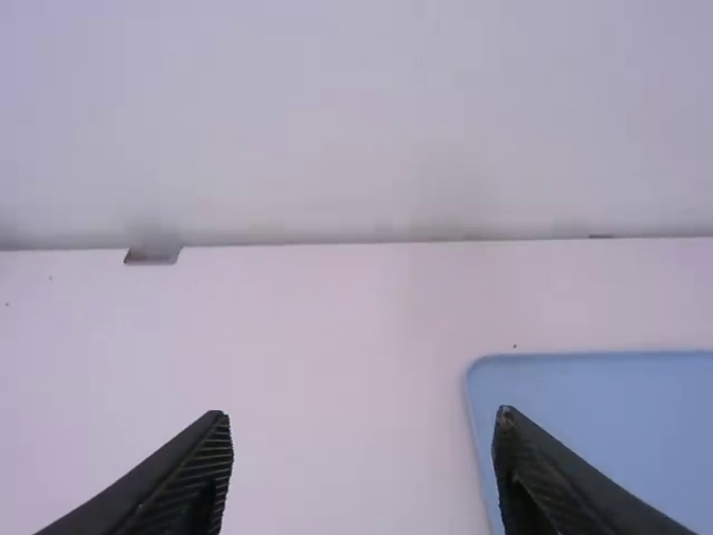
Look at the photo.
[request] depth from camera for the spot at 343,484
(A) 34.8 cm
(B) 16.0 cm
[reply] (A)
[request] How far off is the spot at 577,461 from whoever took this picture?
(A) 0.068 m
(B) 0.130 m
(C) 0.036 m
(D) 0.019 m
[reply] (A)
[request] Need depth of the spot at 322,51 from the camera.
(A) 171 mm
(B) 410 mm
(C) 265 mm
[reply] (B)
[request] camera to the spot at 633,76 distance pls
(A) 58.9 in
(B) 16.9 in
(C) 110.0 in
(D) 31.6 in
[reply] (B)
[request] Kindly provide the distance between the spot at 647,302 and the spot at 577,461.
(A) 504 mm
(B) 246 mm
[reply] (A)
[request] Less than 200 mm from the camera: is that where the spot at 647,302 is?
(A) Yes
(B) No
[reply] (B)
